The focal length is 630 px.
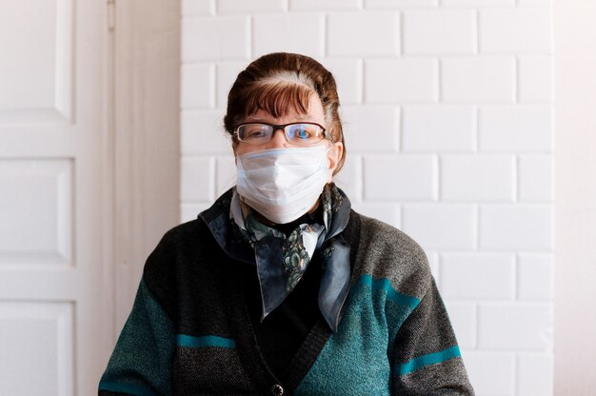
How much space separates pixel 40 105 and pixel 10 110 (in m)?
0.08

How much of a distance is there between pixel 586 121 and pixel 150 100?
1076 mm

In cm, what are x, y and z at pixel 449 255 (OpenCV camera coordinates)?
(35, 13, 144)

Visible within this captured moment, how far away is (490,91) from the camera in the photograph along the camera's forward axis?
1426mm

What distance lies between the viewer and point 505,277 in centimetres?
143

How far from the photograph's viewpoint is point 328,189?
121cm

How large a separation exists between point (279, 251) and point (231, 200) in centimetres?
16

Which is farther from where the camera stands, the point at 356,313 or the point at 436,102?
the point at 436,102

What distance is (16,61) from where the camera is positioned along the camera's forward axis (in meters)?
1.65

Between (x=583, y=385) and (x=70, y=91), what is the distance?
4.88ft

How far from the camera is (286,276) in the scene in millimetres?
1126

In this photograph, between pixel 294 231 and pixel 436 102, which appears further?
pixel 436 102

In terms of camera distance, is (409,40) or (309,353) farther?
(409,40)

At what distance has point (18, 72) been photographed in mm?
1653

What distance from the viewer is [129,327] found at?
1.17 meters

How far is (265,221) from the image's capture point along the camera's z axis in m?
1.18

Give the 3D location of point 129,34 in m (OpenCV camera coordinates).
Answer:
(-0.43, -0.42, 1.62)

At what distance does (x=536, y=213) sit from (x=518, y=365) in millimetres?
342

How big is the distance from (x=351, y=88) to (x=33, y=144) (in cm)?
85

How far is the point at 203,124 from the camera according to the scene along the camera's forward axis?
1.49 metres

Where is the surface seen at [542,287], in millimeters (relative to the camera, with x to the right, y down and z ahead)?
(547, 200, 1418)
